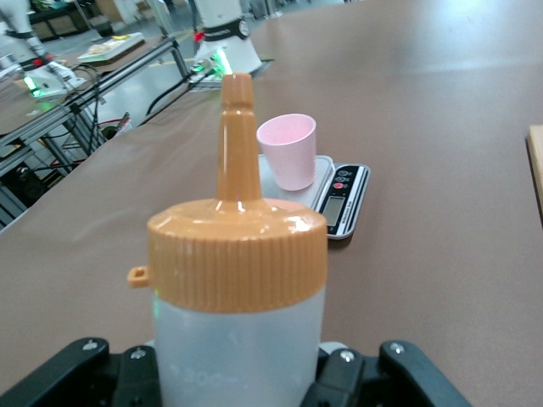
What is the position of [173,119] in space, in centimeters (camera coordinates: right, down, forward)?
(-26.1, -22.4, 85.3)

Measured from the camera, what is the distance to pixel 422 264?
0.36 metres

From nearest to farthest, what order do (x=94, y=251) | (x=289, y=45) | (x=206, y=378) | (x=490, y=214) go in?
(x=206, y=378), (x=490, y=214), (x=94, y=251), (x=289, y=45)

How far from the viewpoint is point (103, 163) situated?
759mm

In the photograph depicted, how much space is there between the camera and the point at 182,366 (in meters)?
0.08

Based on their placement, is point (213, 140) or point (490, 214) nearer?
point (490, 214)

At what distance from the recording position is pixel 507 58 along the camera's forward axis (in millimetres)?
664

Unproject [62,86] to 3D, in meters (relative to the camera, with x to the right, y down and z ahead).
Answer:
(-0.893, -0.500, 1.374)

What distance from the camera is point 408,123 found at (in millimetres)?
576

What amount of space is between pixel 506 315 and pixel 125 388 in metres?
0.34

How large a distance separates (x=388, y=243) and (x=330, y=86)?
1.623 feet

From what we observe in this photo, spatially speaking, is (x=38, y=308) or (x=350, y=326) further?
(x=38, y=308)

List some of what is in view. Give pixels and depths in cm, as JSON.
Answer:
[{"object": "bottle", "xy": [239, 281], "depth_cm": 7.2}]

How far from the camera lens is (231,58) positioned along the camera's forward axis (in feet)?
3.04

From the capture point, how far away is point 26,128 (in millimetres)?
1224

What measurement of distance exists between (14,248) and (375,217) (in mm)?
625

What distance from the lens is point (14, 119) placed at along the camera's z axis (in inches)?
51.19

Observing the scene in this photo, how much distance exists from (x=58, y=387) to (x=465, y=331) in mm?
324
